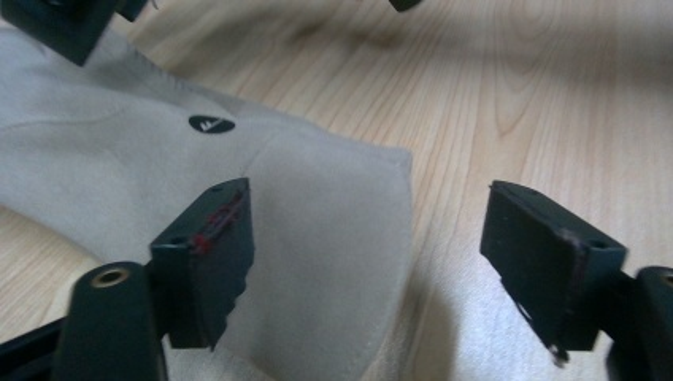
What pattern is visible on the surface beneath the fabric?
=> A light wood-grain pattern.
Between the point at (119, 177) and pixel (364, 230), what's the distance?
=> around 0.097 meters
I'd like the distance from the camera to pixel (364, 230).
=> around 0.113 meters
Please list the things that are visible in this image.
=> A piece of pale greyish fabric with a dark oval badge, a wood-grain surface, and dark gripper parts are visible.
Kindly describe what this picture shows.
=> The picture shows the dark jaws of a gripper above a light-coloured fabric item that bears a small dark oval badge and lies on a wood-grain surface.
